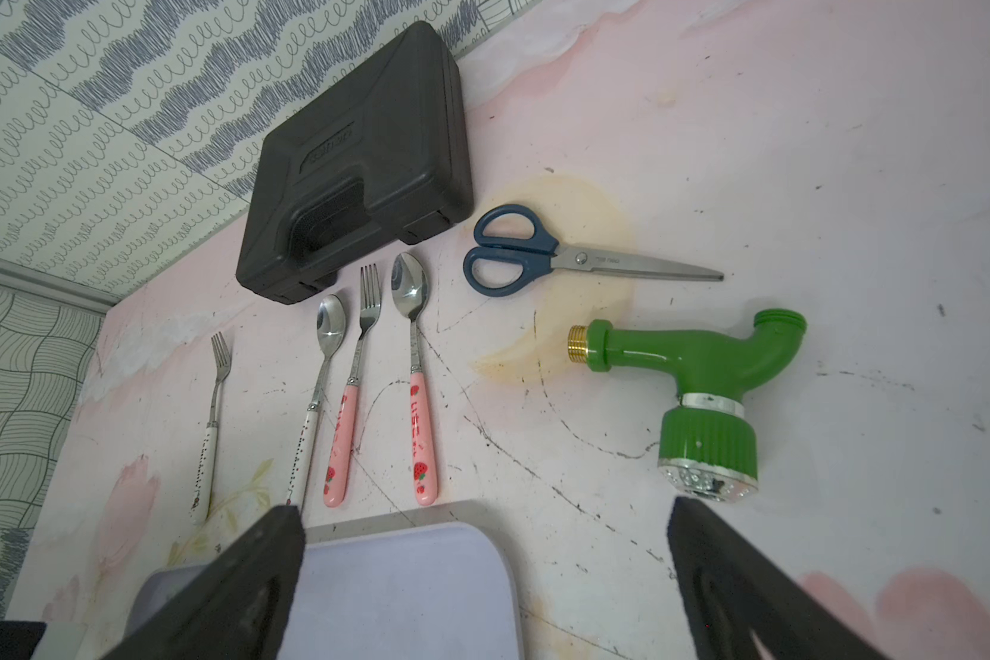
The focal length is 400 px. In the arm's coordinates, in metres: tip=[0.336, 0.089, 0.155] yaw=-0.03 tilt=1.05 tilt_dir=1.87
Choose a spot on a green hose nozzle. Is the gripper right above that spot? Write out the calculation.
Green hose nozzle: at (718, 366)
Spot straight below the gripper: (619, 529)
Offset right in the image ≈ 0.060 m
Offset up in the image ≈ 0.062 m
Image right, in the arm's axes = (cos(yaw), sin(yaw)) = (cos(-0.03), sin(-0.03)) = (1.000, -0.030)
Image up, in the arm's axes = (-sin(yaw), cos(yaw)) = (0.030, 1.000)
Move = offset right · image right + offset up · image up = 0.060 · (1.000, -0.030) + 0.062 · (0.030, 1.000) = (0.062, 0.060) m
New position = tip + move = (0.336, 0.089) + (0.062, 0.060) = (0.398, 0.149) m
Distance to move = √(0.062² + 0.060²) = 0.086 m
Lined up (within 0.02 m)? 0.086 ≥ 0.02, so no
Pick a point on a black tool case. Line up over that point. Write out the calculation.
Black tool case: at (364, 164)
Spot straight below the gripper: (619, 529)
Offset right in the image ≈ -0.147 m
Offset up in the image ≈ 0.241 m
Image right, in the arm's axes = (cos(yaw), sin(yaw)) = (cos(-0.03), sin(-0.03)) = (1.000, -0.030)
Image up, in the arm's axes = (-sin(yaw), cos(yaw)) = (0.030, 1.000)
Move = offset right · image right + offset up · image up = -0.147 · (1.000, -0.030) + 0.241 · (0.030, 1.000) = (-0.140, 0.245) m
New position = tip + move = (0.336, 0.089) + (-0.140, 0.245) = (0.196, 0.334) m
Distance to move = √((-0.140)² + 0.245²) = 0.282 m
Lined up to begin with (within 0.02 m)? 0.282 ≥ 0.02, so no
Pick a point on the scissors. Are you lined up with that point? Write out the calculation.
Scissors: at (539, 251)
Spot straight below the gripper: (619, 529)
Offset right in the image ≈ -0.026 m
Offset up in the image ≈ 0.156 m
Image right, in the arm's axes = (cos(yaw), sin(yaw)) = (cos(-0.03), sin(-0.03)) = (1.000, -0.030)
Image up, in the arm's axes = (-sin(yaw), cos(yaw)) = (0.030, 1.000)
Move = offset right · image right + offset up · image up = -0.026 · (1.000, -0.030) + 0.156 · (0.030, 1.000) = (-0.021, 0.157) m
New position = tip + move = (0.336, 0.089) + (-0.021, 0.157) = (0.315, 0.246) m
Distance to move = √((-0.021)² + 0.157²) = 0.158 m
Lined up (within 0.02 m)? 0.158 ≥ 0.02, so no
